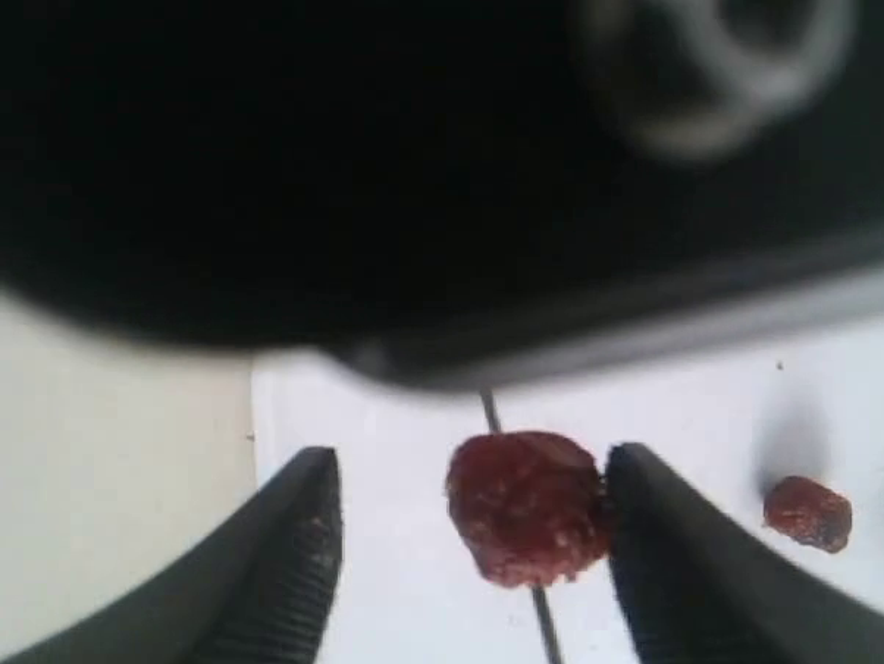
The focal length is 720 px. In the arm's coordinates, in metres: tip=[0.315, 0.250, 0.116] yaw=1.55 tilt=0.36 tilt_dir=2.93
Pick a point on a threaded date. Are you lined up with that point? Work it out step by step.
Threaded date: at (527, 504)
Where the gripper would land: (473, 490)
Offset right in the image ≈ 0.009 m
Offset up in the image ≈ -0.002 m
Image right, in the arm's axes = (cos(yaw), sin(yaw)) = (cos(1.55), sin(1.55)) = (0.021, 1.000)
Image up, in the arm's axes = (-sin(yaw), cos(yaw)) = (-1.000, 0.021)
Move = offset right · image right + offset up · image up = 0.009 · (0.021, 1.000) + (-0.002) · (-1.000, 0.021) = (0.002, 0.009) m
New position = tip + move = (0.315, 0.250) + (0.002, 0.009) = (0.317, 0.259) m
Distance to move = √(0.002² + 0.009²) = 0.009 m
Lined up (within 0.02 m)? 0.009 < 0.02, so yes
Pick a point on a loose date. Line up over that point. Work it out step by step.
Loose date: at (809, 510)
Where the gripper would land: (473, 490)
Offset right in the image ≈ 0.124 m
Offset up in the image ≈ -0.035 m
Image right, in the arm's axes = (cos(yaw), sin(yaw)) = (cos(1.55), sin(1.55)) = (0.021, 1.000)
Image up, in the arm's axes = (-sin(yaw), cos(yaw)) = (-1.000, 0.021)
Move = offset right · image right + offset up · image up = 0.124 · (0.021, 1.000) + (-0.035) · (-1.000, 0.021) = (0.038, 0.123) m
New position = tip + move = (0.315, 0.250) + (0.038, 0.123) = (0.353, 0.373) m
Distance to move = √(0.038² + 0.123²) = 0.129 m
Lined up before the move (within 0.02 m)? 0.129 ≥ 0.02, so no
